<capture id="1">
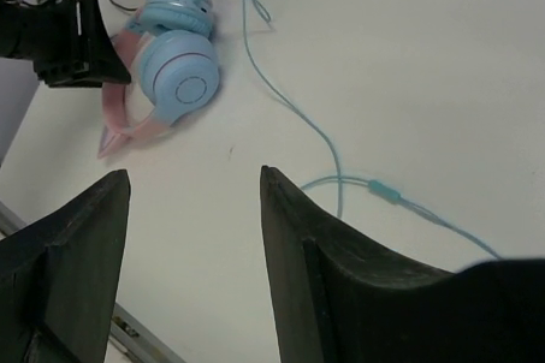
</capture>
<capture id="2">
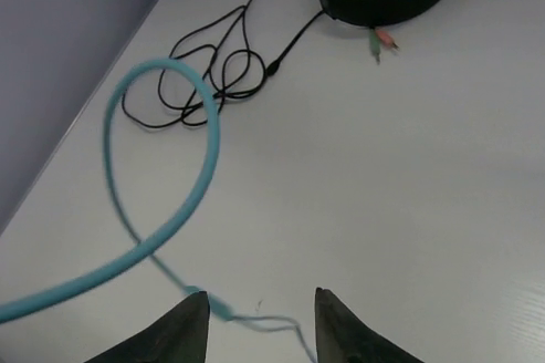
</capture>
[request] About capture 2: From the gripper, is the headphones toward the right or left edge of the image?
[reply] right
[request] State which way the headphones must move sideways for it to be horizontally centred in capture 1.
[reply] right
